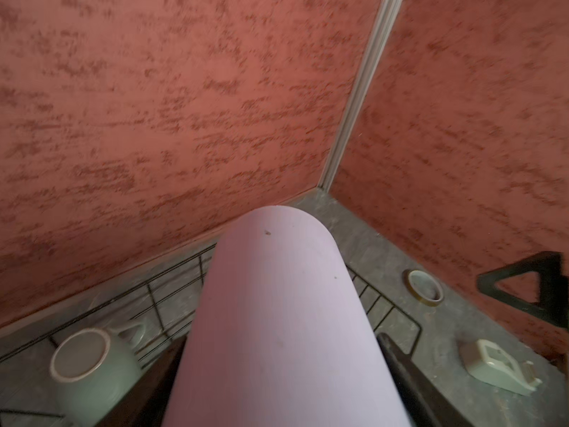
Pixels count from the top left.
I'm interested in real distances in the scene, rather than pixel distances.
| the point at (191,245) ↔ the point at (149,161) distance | 22cm |
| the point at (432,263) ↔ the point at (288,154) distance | 53cm |
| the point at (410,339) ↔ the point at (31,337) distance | 67cm |
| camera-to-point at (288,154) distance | 65cm |
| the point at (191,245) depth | 55cm |
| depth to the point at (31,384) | 32cm |
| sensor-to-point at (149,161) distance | 39cm |
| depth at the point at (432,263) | 73cm |
